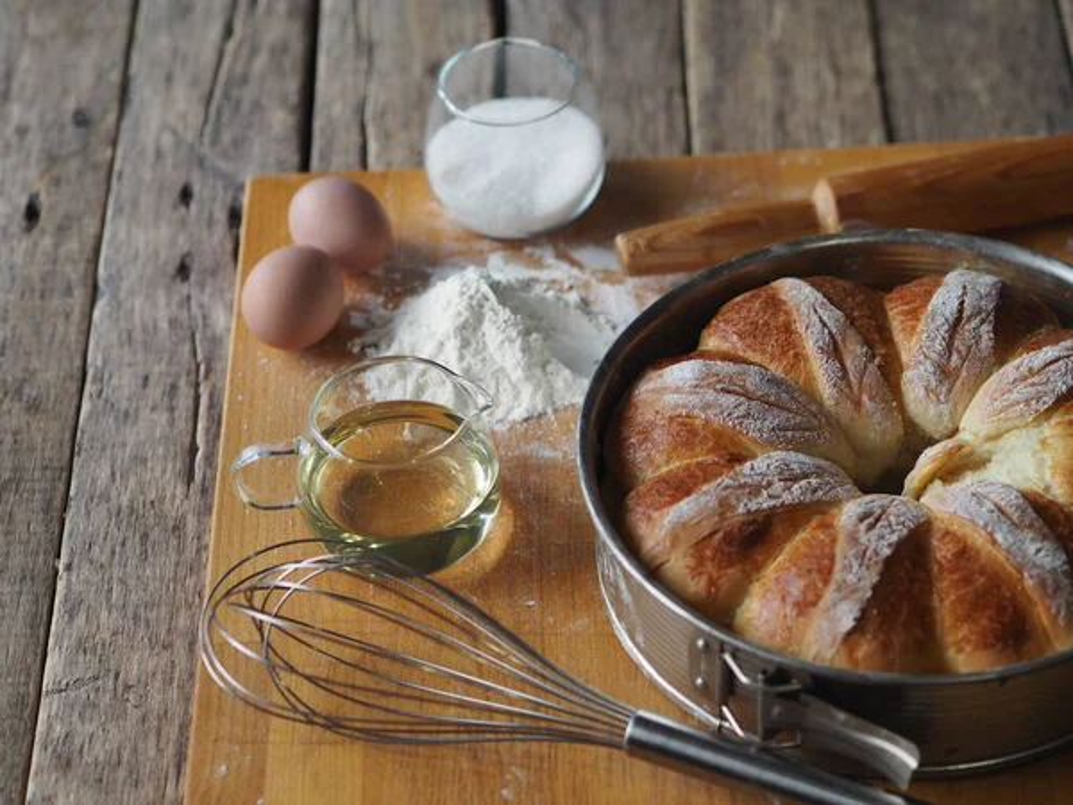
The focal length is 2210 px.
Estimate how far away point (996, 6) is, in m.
1.22
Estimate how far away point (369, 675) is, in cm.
86.9
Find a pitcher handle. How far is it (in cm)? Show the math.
Pixel: (258, 457)
Endpoints: (251, 507), (270, 444)
Size in pixels = √((270 − 251)² + (507 − 444)²) = 66 px
True size ≈ 2.6 cm
Depth = focal length × true size / size in pixels = 2210 × 2.6 / 66 = 87.1 cm
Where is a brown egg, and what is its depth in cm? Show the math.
Pixel: (292, 297)
Endpoints: (260, 338), (328, 256)
Size in pixels = √((328 − 260)² + (338 − 256)²) = 107 px
True size ≈ 4.7 cm
Depth = focal length × true size / size in pixels = 2210 × 4.7 / 107 = 97.1 cm
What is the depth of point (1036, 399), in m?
0.85
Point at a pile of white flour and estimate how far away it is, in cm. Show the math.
Pixel: (501, 337)
Endpoints: (365, 333), (605, 351)
Size in pixels = √((605 − 365)² + (351 − 333)²) = 241 px
True size ≈ 10.5 cm
Depth = focal length × true size / size in pixels = 2210 × 10.5 / 241 = 96.3 cm
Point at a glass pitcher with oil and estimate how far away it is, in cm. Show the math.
Pixel: (392, 464)
Endpoints: (242, 453), (496, 471)
Size in pixels = √((496 − 242)² + (471 − 453)²) = 255 px
True size ≈ 10.3 cm
Depth = focal length × true size / size in pixels = 2210 × 10.3 / 255 = 89.3 cm
